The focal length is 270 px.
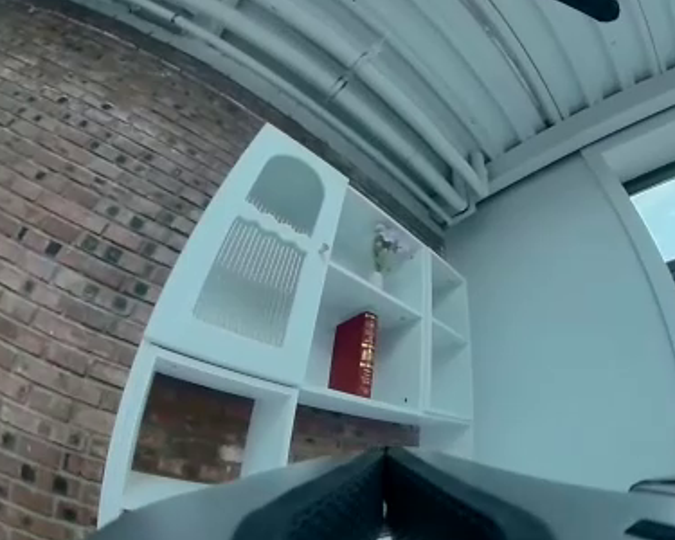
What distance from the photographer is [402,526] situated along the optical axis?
2.87 inches

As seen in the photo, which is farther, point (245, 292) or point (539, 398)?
point (539, 398)

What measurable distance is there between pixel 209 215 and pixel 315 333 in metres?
0.499

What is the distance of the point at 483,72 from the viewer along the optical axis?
1281mm

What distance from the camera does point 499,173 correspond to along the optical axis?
156.8cm

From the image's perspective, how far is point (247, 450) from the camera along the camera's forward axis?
580 mm

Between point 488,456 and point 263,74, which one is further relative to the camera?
point 263,74

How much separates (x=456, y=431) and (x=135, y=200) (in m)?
1.346

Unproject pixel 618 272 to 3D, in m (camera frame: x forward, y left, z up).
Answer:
(0.830, -1.223, 0.036)

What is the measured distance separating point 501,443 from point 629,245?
43.58 inches

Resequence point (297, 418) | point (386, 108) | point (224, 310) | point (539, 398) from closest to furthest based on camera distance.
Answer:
point (224, 310), point (297, 418), point (539, 398), point (386, 108)

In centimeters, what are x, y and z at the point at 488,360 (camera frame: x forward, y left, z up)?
(119.4, -76.8, -45.5)

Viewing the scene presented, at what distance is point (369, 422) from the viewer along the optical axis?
3.007ft

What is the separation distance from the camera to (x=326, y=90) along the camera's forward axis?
121.7 centimetres

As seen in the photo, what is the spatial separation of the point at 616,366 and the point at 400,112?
4.881 feet

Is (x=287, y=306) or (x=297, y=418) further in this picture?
(x=297, y=418)

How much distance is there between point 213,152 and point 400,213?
3.604ft

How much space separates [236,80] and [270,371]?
4.855 ft

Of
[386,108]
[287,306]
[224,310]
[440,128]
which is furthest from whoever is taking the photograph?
[440,128]

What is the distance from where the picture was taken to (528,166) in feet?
4.690

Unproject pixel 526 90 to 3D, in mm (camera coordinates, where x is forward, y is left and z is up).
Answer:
(1273, -1072, 1129)

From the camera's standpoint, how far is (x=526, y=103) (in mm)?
1328

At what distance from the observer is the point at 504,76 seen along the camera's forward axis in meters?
1.256
